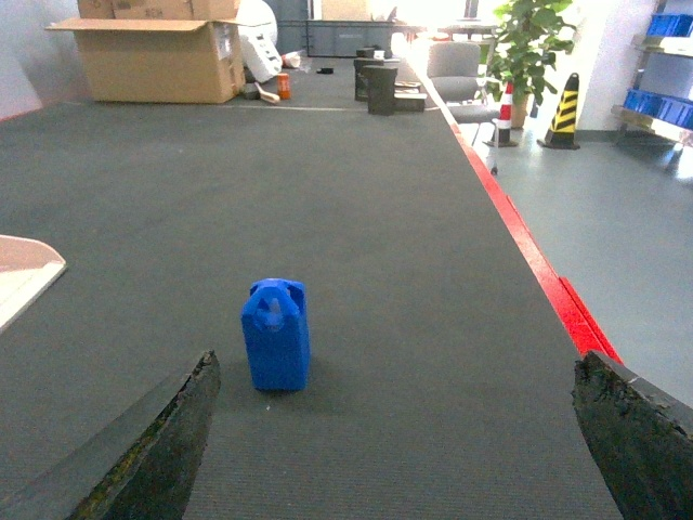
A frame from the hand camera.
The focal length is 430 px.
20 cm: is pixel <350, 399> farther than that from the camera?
yes
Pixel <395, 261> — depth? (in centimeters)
Estimated at 56.6 cm.
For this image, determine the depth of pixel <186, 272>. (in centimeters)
About 54.0 cm from the camera.
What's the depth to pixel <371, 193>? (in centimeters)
78.3 cm or so.
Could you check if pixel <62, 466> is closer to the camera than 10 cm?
yes
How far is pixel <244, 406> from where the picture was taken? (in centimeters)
Approximately 35.4 cm.
